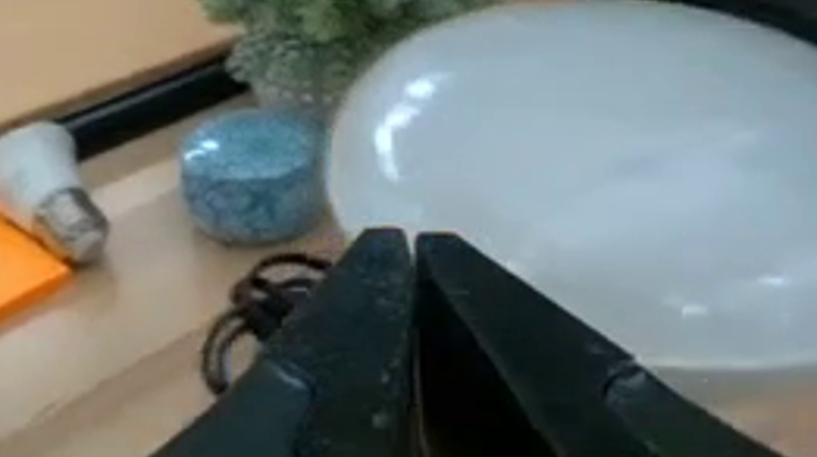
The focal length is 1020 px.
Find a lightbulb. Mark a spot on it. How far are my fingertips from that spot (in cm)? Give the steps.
Where the fingertips would meet: at (384, 278), depth ~ 11.0 cm
Lightbulb: at (26, 167), depth ~ 42.6 cm
Ahead = object depth - fingertip depth = 42.6 - 11.0 = 31.6 cm
Right of the fingertips ~ -12.1 cm
Down from the fingertips ~ 0.9 cm
Distance = sqrt(ahead**2 + right**2 + down**2) = sqrt(31.6**2 + (-12.1)**2 + 0.9**2) = 33.8 cm
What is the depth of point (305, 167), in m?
0.416
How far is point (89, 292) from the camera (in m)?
0.406
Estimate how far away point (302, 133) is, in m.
0.436
